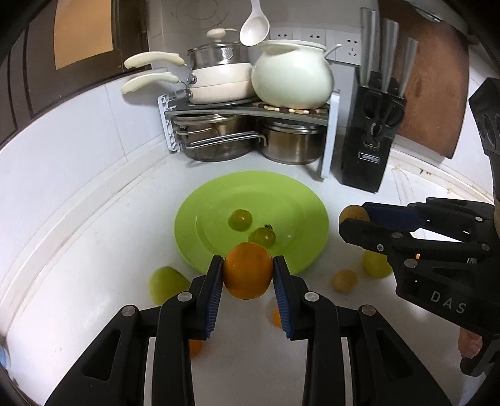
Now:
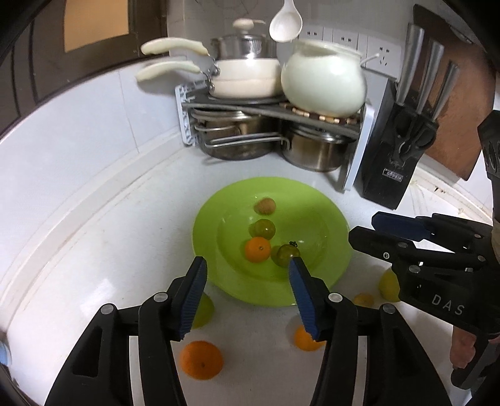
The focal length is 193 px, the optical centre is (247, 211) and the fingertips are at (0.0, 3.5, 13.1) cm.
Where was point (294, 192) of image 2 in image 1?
[272, 183]
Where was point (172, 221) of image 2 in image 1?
[158, 218]
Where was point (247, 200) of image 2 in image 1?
[227, 194]
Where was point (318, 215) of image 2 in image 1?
[295, 202]
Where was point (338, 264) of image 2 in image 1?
[316, 245]
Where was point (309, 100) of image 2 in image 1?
[278, 95]
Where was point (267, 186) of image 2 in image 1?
[245, 180]
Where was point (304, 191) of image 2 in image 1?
[282, 181]
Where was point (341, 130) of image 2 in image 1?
[312, 119]
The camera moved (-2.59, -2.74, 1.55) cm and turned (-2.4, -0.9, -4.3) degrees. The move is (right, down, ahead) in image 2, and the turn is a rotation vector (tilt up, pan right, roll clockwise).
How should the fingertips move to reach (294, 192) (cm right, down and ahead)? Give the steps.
In image 1: (272, 183)
Lens distortion: too large to triangulate
Estimated depth ≈ 31.2 cm
Right of the camera ≈ 7.8 cm
Down from the camera ≈ -3.2 cm
Offset = (right, down, depth) - fingertips = (7.8, -3.2, 31.2) - (0.0, 3.5, 13.1) = (7.8, -6.7, 18.1) cm
Is that point where the fingertips would close? no
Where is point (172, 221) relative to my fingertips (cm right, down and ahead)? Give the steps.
In image 1: (158, 218)
Lens distortion: small
Corrected for the turn = (158, 218) rotated by (2.4, 0.9, 4.3) degrees = (162, 203)
Parallax in y = 203 - 221 = -18 px
Pixels from centre = 203 - 211 = -8 px
Depth = (focal length × move down - pixels from centre × move ahead) / parallax = (193 × (-2.74) - (-8) × 1.55) / (-18) = (-528.82 - (-12.4)) / (-18) = -516.42 / (-18) = 28.7 cm
Right of the camera ≈ -11.9 cm
Down from the camera ≈ 1.6 cm
Offset = (right, down, depth) - fingertips = (-11.9, 1.6, 28.7) - (0.0, 3.5, 13.1) = (-11.9, -1.9, 15.6) cm
Is that point where the fingertips would close? no
